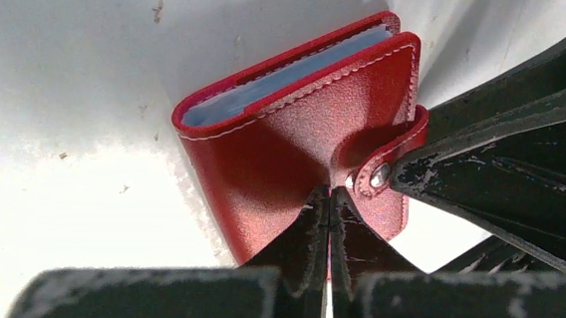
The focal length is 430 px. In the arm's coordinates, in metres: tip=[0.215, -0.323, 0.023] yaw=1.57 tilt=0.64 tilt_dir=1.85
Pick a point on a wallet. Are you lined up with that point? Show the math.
Wallet: pixel (304, 124)
Spot straight below the gripper: (303, 168)
Gap right in the picture ≈ -0.008 m
Gap up in the picture ≈ 0.035 m
Picture right, in the arm's axes = (cos(yaw), sin(yaw)) = (cos(1.57), sin(1.57)) = (0.001, 1.000)
Picture up, in the arm's axes = (-sin(yaw), cos(yaw)) = (-1.000, 0.001)
Move = gap right × picture right + gap up × picture up = -0.008 × (0.001, 1.000) + 0.035 × (-1.000, 0.001) = (-0.035, -0.008) m
New position = tip + move = (0.215, -0.323) + (-0.035, -0.008) = (0.180, -0.331) m
Length of the move = √((-0.035)² + (-0.008)²) = 0.036 m
Lined up (within 0.02 m)? 0.036 ≥ 0.02, so no
